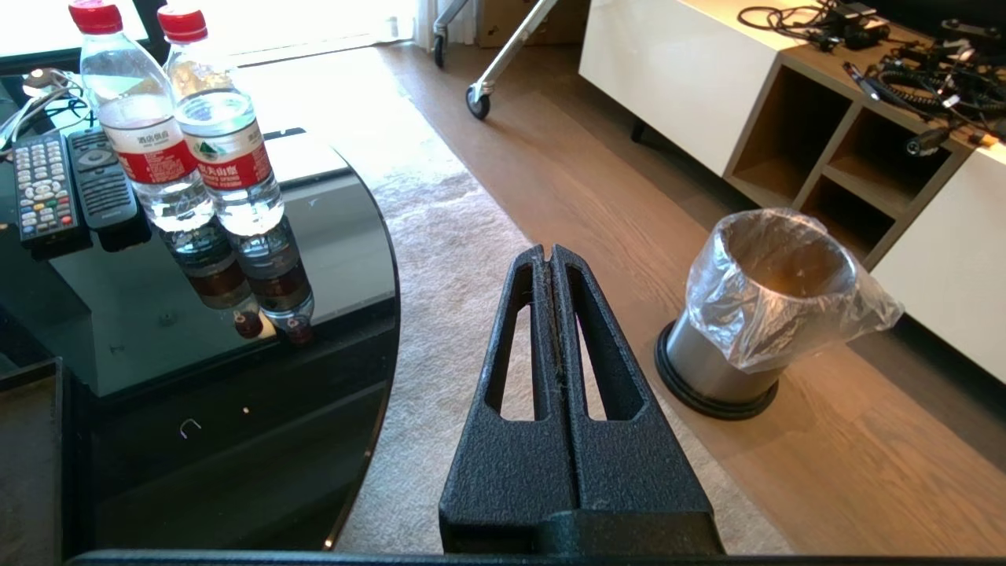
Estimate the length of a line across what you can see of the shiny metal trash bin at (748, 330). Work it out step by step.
Real size ~ 36.3 cm
Opposite edges: (678, 399), (838, 242)
Size in the image = sqrt((838 - 678)**2 + (399 - 242)**2) = 224 px
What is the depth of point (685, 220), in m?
1.29
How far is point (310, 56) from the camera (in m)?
1.82
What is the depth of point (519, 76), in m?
1.81
